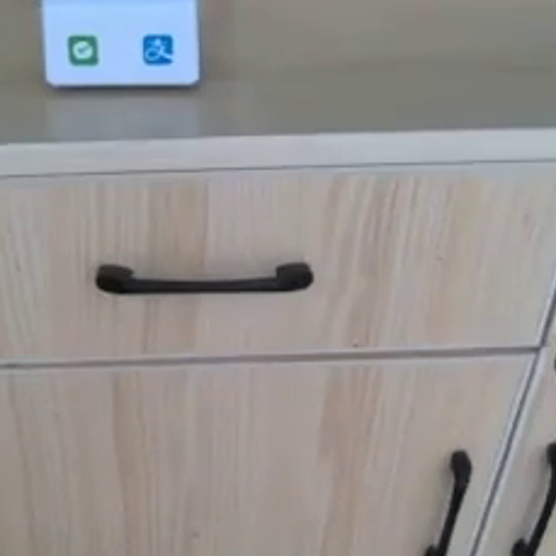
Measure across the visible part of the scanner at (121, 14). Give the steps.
True size: about 9.3 cm
Edges: (42, 14), (197, 14)
Apparent size = 197 - 42 = 155 px
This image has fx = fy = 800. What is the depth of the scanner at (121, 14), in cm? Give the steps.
Distance from the camera = focal length * true size / apparent size = 800 * 9.3 / 155 = 48.0 cm
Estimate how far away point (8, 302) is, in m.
0.50
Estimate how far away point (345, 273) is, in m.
0.51
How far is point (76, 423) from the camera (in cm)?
57.0
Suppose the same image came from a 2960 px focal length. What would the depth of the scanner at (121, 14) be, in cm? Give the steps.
Distance from the camera = focal length * true size / apparent size = 2960 * 9.3 / 155 = 177.6 cm
